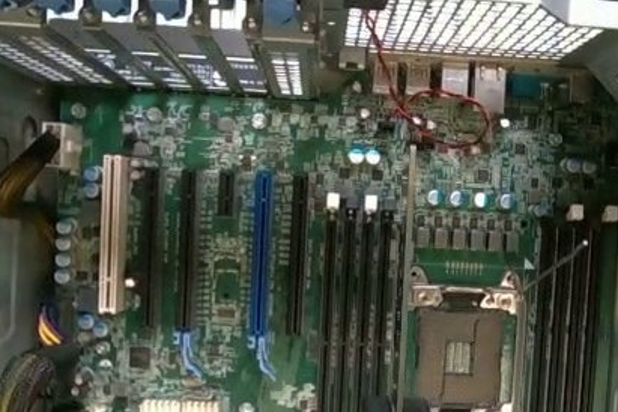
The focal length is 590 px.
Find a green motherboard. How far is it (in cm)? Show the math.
Location: (319, 260)
Endpoints: (58, 293), (543, 277)
Span in the image = sqrt((543 - 58)**2 + (293 - 277)**2) = 485 px
Physical span ~ 27.7 cm
Depth = focal length * physical span / span in the image = 590 * 27.7 / 485 = 33.7 cm
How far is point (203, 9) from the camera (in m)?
0.21
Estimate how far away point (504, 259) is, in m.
0.34
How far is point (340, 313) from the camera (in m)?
0.34
